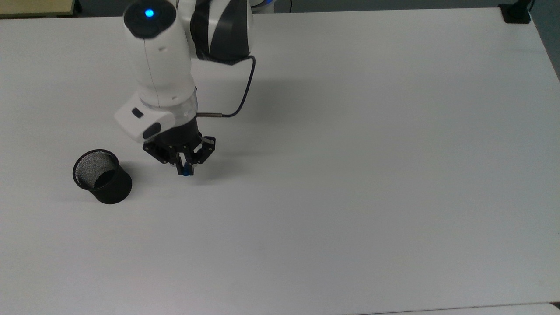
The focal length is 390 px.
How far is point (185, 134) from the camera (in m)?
0.67
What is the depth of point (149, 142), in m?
0.72
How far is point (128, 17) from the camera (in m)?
0.51
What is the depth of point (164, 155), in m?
0.76
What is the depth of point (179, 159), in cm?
77.4
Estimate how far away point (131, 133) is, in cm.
59.3
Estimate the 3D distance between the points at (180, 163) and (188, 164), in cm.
2.4
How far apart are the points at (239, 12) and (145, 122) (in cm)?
22.0
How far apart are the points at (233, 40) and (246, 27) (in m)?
0.03
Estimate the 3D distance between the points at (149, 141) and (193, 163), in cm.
9.4
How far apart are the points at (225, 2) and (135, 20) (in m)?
0.14
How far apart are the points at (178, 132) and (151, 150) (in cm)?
10.3
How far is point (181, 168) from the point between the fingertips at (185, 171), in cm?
1.3
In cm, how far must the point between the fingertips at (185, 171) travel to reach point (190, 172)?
2.0
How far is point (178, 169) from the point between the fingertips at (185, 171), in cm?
2.6
